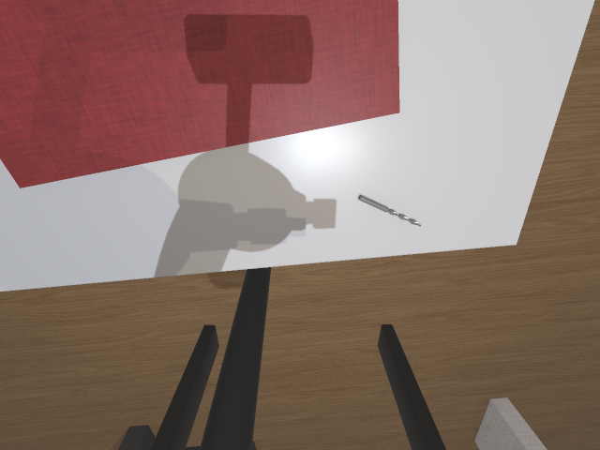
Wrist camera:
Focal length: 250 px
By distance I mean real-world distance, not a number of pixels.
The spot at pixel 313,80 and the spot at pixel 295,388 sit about 166.2 cm from each other.
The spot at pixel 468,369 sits 145.4 cm from the camera.
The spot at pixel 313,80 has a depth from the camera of 17.0 cm.
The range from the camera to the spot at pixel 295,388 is 145.7 cm.
